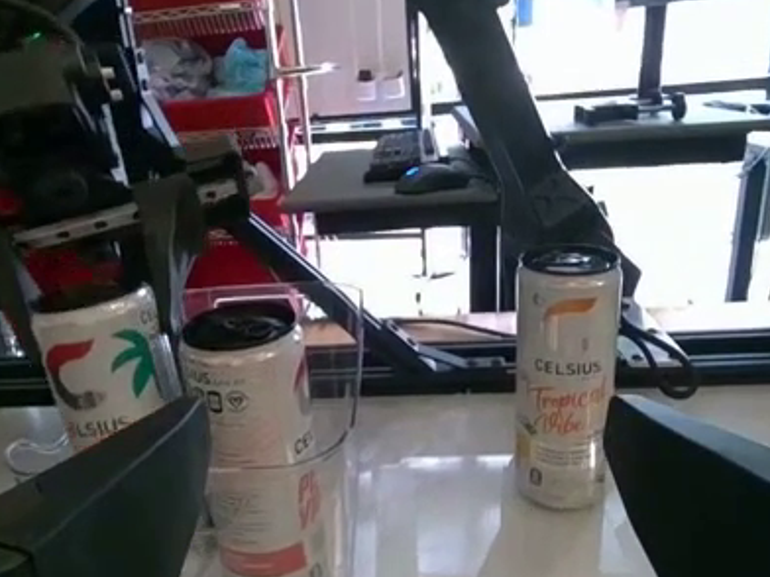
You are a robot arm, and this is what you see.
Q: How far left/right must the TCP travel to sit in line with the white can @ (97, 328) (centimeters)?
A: 12.0 left
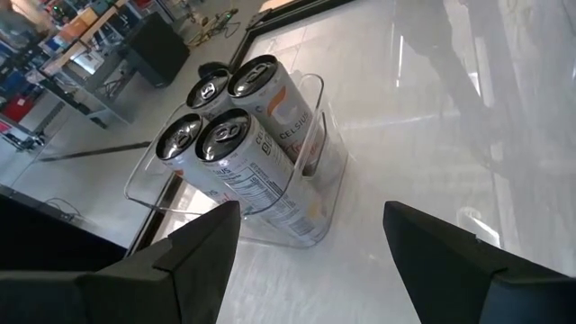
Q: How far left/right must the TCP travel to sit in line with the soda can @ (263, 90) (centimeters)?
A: 3.3 left
